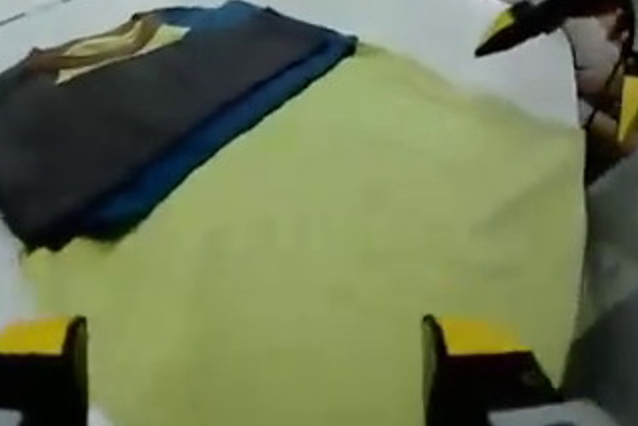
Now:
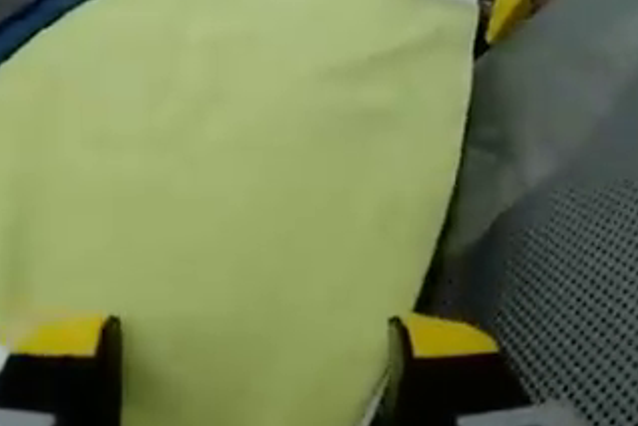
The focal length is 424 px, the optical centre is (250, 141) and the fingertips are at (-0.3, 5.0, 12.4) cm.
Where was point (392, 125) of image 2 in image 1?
[524, 276]
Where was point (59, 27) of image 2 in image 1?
[211, 165]
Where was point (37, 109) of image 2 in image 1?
[207, 265]
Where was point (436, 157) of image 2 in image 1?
[559, 304]
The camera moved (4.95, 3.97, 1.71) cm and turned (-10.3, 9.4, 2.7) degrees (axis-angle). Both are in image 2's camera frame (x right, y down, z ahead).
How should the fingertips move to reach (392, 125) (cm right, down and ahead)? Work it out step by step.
In image 1: (524, 276)
Lens distortion: too large to triangulate
Estimated depth ≈ 20.5 cm
Right of the camera ≈ 7.2 cm
Down from the camera ≈ -0.8 cm
From the fingertips = (right, down, depth) − fingertips = (7.2, -0.8, 20.5) − (-0.3, 5.0, 12.4) = (7.5, -5.8, 8.1) cm
If I closed now, would that point be between the fingertips? no
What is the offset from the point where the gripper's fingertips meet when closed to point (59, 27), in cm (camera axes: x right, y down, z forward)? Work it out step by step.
In image 1: (211, 165)
Lens distortion: too large to triangulate
Estimated depth ≈ 22.2 cm
Right of the camera ≈ -11.1 cm
Down from the camera ≈ -6.7 cm
From the fingertips = (right, down, depth) − fingertips = (-11.1, -6.7, 22.2) − (-0.3, 5.0, 12.4) = (-10.8, -11.7, 9.8) cm
If I closed now, would that point be between the fingertips? no
